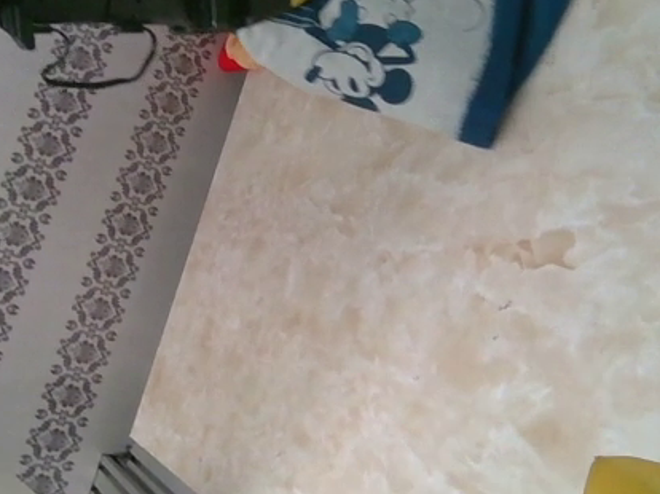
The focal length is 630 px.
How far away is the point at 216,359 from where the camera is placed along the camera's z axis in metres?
0.674

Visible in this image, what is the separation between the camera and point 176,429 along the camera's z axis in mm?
692

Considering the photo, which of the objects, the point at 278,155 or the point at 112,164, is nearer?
the point at 278,155

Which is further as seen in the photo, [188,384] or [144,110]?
[144,110]

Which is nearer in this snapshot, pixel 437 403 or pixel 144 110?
pixel 437 403

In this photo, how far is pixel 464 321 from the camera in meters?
0.442

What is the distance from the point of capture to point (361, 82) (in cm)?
45.7

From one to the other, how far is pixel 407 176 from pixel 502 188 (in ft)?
0.335

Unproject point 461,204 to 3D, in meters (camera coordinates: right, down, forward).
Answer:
(0.097, -0.032, 0.480)

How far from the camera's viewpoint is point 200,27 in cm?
39.2

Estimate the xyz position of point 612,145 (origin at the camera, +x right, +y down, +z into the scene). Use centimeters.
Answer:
(17.3, -6.2, 40.2)

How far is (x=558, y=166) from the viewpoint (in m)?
0.427

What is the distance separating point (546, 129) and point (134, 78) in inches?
22.74

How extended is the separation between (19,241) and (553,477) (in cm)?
65.1

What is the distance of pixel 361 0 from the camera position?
1.472 ft

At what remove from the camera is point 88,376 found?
802 mm

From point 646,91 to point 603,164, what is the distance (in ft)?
0.163
